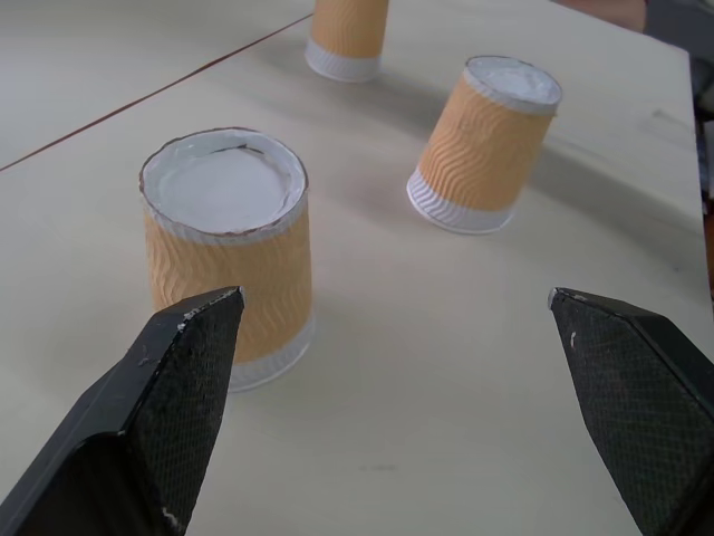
Is the spot at pixel (366, 107) out past 20 centimetres from the camera?
Answer: yep
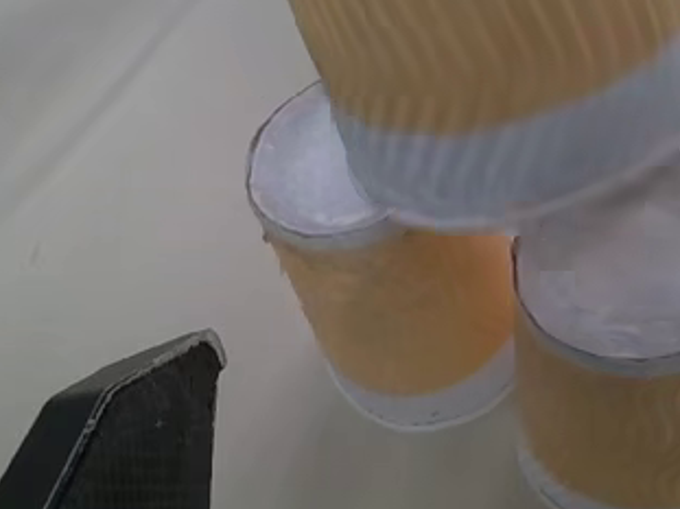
Is the spot at pixel (372, 70) out past 5 centimetres from the camera?
Answer: yep
